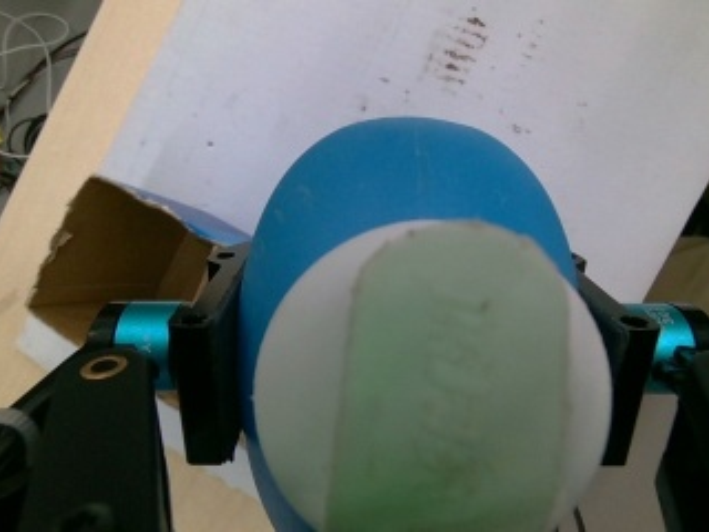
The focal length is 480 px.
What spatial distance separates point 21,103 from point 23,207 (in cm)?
95.1

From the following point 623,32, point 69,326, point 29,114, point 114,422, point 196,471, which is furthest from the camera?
point 29,114

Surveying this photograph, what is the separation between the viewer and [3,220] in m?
0.502

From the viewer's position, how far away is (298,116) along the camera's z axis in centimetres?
44.6

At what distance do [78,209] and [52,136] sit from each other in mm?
258

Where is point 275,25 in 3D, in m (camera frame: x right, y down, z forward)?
(-0.074, -0.226, 0.449)

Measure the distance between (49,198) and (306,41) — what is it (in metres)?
0.310

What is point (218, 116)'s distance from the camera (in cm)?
45.5

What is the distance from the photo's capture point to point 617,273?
0.413m

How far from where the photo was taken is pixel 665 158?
1.348ft

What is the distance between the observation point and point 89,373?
7.0 centimetres

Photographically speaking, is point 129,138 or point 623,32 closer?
point 623,32

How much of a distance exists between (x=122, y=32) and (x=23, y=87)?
3.234ft

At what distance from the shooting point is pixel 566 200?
0.419 m

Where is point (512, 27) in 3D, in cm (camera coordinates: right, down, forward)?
(14.0, -21.1, 42.6)

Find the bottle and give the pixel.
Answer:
[410,333]

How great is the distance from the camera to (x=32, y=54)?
1214 millimetres

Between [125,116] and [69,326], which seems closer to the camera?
[69,326]
